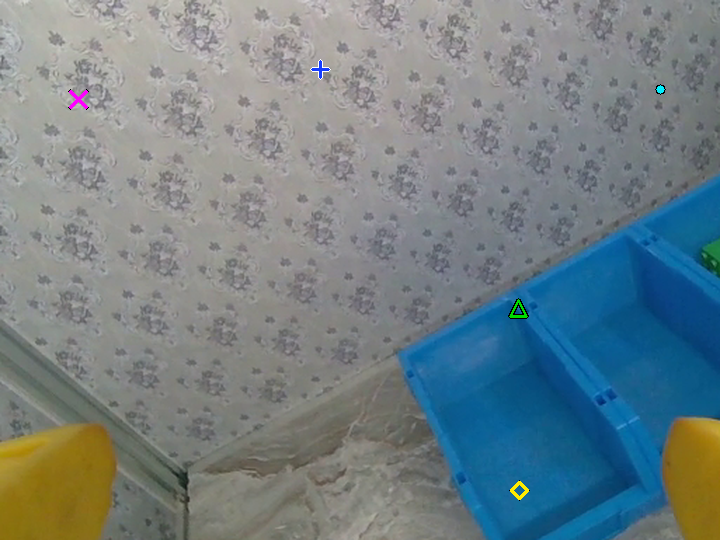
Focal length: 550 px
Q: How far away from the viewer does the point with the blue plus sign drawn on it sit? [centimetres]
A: The point with the blue plus sign drawn on it is at a depth of 56.8 cm.
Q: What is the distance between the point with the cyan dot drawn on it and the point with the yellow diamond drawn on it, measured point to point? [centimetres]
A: The estimated distance from the point with the yellow diamond drawn on it to the point with the cyan dot drawn on it is 52.5 cm.
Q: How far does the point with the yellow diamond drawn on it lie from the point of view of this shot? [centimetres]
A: The camera is separated from the point with the yellow diamond drawn on it by 57.5 cm.
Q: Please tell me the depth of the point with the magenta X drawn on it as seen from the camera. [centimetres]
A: The distance from the camera to the point with the magenta X drawn on it is 52.7 cm.
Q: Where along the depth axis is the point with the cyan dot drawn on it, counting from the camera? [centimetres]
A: The camera sees the point with the cyan dot drawn on it at a depth of 68.5 cm.
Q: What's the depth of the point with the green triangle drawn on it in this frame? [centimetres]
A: From the viewpoint of this photo, the point with the green triangle drawn on it is 60.0 cm away.
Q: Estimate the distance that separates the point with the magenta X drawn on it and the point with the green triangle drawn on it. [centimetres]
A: distance from the point with the magenta X drawn on it to the point with the green triangle drawn on it is roughly 49.5 cm
